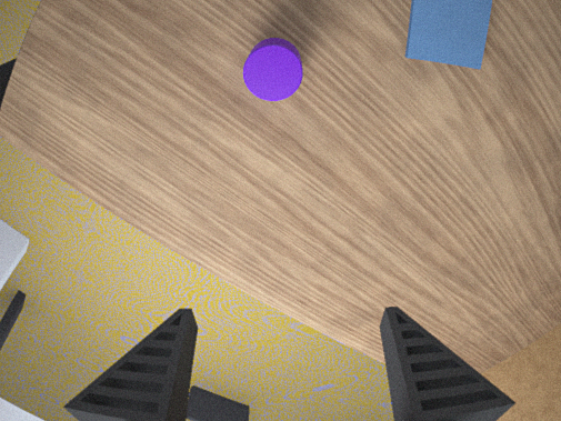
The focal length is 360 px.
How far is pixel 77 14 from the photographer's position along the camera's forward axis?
0.275 m

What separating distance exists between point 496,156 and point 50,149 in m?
0.508

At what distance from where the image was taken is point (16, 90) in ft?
1.029

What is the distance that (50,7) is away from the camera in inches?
10.51

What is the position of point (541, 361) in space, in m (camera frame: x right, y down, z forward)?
(0.517, 0.295, 0.541)

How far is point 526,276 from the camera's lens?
0.466 metres

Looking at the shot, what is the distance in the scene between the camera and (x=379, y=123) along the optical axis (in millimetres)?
342

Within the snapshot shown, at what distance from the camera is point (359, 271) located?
457 mm

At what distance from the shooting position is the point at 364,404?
2.291m

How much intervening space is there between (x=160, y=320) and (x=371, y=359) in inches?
47.05

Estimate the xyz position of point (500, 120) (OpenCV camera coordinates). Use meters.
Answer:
(0.234, -0.099, 0.330)

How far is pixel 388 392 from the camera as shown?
218.4 centimetres

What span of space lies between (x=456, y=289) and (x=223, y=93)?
413 mm
